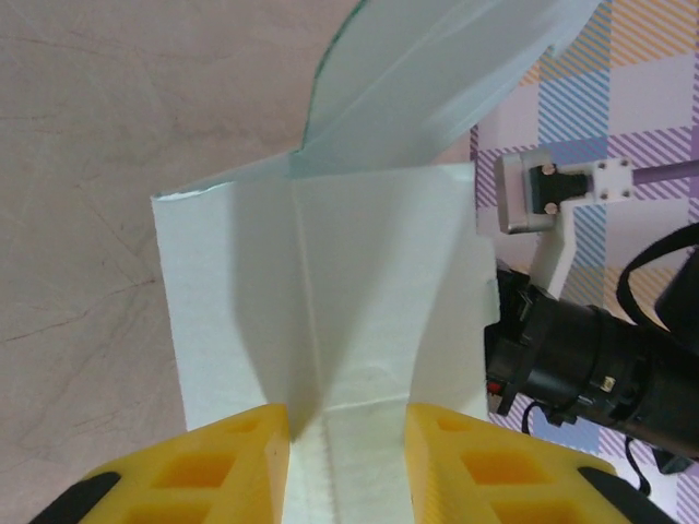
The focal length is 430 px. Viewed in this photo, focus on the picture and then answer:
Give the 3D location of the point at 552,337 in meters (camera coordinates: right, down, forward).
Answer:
(0.099, 0.035, 0.203)

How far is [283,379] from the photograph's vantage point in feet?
0.32

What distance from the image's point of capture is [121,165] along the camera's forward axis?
0.21 m

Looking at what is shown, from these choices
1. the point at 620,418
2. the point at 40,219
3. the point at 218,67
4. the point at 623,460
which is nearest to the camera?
the point at 40,219

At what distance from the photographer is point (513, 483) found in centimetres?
7.1

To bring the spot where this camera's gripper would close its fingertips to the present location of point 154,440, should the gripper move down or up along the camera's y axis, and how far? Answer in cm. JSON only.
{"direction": "down", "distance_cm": 5.9}

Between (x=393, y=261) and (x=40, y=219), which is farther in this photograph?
(x=40, y=219)

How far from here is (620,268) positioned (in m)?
0.57

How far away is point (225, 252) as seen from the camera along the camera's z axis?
0.10m

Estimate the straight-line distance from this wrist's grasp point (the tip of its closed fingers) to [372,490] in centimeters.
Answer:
1.7

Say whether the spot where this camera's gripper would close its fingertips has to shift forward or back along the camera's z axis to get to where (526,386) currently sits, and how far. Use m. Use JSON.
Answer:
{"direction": "forward", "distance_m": 0.117}

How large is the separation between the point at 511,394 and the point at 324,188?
151 millimetres

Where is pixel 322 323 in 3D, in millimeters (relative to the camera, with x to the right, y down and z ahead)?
(-5, 13, 95)

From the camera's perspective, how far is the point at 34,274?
0.18 metres

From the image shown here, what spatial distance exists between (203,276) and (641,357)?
0.21 m

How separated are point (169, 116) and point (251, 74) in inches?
2.80

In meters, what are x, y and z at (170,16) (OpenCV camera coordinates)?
(-0.092, -0.132, 0.227)

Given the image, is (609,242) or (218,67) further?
(609,242)

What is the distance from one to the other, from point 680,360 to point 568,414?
0.188 feet

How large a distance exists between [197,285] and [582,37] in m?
0.68

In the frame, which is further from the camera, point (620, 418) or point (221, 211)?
point (620, 418)

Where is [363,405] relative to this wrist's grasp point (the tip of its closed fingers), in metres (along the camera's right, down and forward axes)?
(0.004, -0.004, 0.002)

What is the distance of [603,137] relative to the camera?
0.58 meters

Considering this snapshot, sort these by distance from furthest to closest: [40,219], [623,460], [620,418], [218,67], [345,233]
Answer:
[623,460] > [218,67] > [620,418] > [40,219] > [345,233]

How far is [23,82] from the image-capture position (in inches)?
6.89

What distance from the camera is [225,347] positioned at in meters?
0.11

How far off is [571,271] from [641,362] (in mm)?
443
